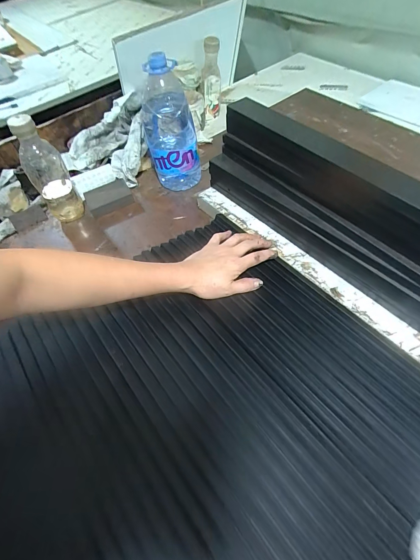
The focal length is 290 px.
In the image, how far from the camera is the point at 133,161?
2.178ft

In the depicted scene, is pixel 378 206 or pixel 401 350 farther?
pixel 401 350

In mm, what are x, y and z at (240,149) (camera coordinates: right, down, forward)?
(51, -221, 491)

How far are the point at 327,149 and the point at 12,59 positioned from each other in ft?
4.779

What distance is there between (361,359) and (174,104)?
0.527m

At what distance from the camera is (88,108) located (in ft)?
2.565

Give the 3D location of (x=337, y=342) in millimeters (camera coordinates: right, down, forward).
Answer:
(175, 86, 400)

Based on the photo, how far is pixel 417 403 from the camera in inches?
13.85

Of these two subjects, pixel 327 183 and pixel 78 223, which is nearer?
pixel 327 183

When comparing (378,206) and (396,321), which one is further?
(396,321)

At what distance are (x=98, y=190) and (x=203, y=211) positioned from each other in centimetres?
24.6

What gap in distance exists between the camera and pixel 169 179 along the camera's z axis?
25.88 inches

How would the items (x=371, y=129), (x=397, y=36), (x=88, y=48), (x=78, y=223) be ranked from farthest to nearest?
(x=88, y=48)
(x=397, y=36)
(x=371, y=129)
(x=78, y=223)

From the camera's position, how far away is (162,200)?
66.1 cm

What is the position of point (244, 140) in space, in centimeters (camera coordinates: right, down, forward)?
(5.6, -22.8, 47.4)

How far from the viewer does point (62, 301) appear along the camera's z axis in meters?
0.355

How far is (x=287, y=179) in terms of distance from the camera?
441 millimetres

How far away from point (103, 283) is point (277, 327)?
250 millimetres

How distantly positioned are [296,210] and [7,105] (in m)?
1.107

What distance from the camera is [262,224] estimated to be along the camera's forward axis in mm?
536

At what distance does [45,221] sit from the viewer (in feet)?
2.129

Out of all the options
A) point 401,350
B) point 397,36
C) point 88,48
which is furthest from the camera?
point 88,48

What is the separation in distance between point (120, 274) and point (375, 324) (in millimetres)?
360
